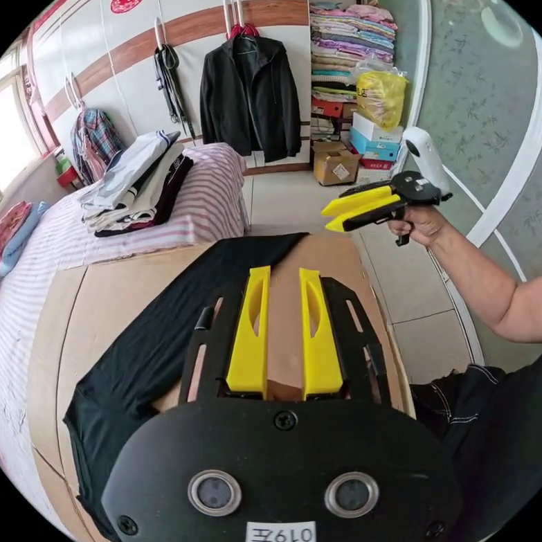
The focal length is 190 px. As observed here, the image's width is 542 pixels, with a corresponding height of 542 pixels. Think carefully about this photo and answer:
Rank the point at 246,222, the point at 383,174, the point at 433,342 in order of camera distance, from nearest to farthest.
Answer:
1. the point at 433,342
2. the point at 246,222
3. the point at 383,174

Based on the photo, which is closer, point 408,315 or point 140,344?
point 140,344

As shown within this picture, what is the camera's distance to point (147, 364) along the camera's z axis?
12.35 inches

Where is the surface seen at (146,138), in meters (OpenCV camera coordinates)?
(-0.480, -0.500, 0.551)

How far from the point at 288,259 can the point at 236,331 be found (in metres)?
0.346

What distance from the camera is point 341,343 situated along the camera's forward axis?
0.075 meters

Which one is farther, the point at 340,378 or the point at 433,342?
the point at 433,342

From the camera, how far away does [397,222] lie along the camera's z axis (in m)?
0.224

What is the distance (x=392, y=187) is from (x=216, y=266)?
1.187ft

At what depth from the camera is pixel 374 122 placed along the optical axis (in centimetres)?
114.3

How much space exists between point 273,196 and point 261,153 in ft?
1.390

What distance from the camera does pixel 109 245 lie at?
0.566 meters

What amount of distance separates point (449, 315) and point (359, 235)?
0.839 m

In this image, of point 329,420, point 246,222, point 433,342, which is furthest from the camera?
point 246,222

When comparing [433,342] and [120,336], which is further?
[433,342]

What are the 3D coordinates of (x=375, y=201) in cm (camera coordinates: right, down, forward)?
(13.3, -8.9, 21.9)

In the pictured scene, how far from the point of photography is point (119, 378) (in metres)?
0.301

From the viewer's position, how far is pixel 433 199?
18.1 centimetres

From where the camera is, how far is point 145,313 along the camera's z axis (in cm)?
37.9

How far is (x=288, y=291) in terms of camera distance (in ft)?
1.244

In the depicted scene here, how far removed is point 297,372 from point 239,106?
1.675 meters

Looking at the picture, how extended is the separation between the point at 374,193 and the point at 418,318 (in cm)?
108.7

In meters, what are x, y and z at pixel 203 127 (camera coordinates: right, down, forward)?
(-0.566, -1.161, 1.286)
